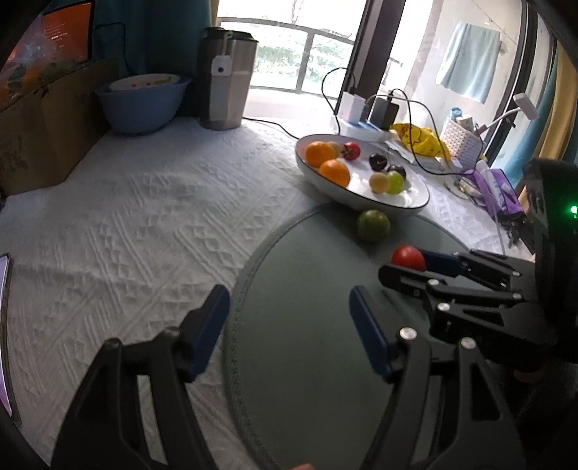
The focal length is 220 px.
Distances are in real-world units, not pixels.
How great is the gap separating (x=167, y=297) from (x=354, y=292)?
116 mm

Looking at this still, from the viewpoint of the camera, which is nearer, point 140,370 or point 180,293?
point 140,370

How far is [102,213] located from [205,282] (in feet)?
0.431

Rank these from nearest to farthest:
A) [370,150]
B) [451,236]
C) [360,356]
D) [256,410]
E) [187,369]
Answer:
[187,369], [256,410], [360,356], [451,236], [370,150]

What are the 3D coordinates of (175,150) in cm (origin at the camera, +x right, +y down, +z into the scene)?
(-14.6, -10.9, 24.9)

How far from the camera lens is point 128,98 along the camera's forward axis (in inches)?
7.60

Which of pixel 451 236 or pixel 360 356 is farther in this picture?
pixel 451 236

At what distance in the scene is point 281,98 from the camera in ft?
5.126

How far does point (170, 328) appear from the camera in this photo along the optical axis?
0.075 meters

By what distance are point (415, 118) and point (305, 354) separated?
8.326ft

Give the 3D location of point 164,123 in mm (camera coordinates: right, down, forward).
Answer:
(-193, -174, 280)

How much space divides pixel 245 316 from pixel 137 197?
157 millimetres

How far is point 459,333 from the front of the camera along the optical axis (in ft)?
0.252

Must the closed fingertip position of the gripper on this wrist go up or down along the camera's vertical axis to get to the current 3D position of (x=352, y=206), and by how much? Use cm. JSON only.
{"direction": "up", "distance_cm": 6.0}

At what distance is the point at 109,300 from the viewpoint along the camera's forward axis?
11.0 cm

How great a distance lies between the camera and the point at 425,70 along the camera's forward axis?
1.377 metres

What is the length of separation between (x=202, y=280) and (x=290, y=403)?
98mm

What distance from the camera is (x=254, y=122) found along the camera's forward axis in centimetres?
36.1

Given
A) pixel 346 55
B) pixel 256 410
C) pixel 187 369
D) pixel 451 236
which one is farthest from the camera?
pixel 346 55

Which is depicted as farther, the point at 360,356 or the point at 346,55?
the point at 346,55

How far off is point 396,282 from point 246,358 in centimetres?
11.5

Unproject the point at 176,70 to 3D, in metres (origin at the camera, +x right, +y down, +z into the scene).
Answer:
(-0.187, -0.277, 0.265)

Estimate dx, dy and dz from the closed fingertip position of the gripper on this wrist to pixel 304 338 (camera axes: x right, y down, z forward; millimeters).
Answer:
(12, 31, -4)

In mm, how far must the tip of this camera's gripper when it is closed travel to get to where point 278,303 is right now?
17

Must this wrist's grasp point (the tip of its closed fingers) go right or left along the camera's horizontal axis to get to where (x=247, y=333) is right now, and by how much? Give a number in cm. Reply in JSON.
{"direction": "left", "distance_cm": 2.3}

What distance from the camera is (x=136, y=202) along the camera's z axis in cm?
17.5

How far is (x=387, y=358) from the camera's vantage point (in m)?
0.065
